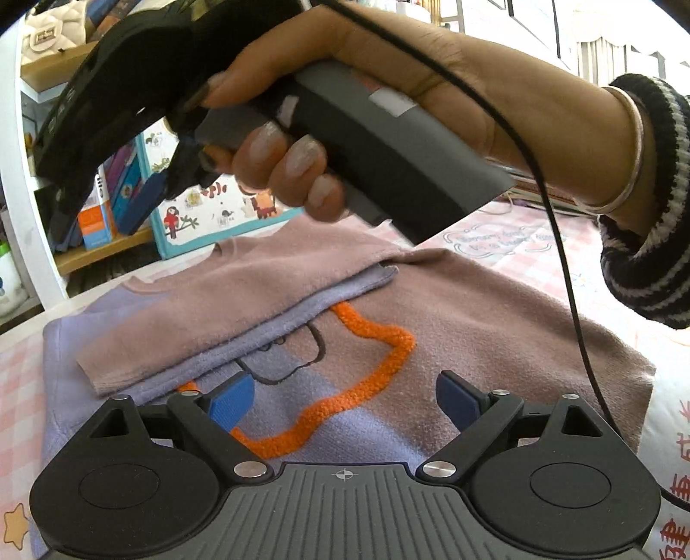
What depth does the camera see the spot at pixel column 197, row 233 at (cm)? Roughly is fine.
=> 40 centimetres
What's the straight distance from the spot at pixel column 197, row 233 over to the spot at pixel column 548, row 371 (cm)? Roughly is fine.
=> 42 centimetres
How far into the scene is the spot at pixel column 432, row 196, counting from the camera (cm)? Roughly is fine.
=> 9 centimetres
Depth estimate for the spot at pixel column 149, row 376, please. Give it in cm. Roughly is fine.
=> 18 centimetres
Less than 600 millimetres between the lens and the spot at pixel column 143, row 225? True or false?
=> true
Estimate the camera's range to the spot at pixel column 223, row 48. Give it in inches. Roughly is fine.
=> 3 inches
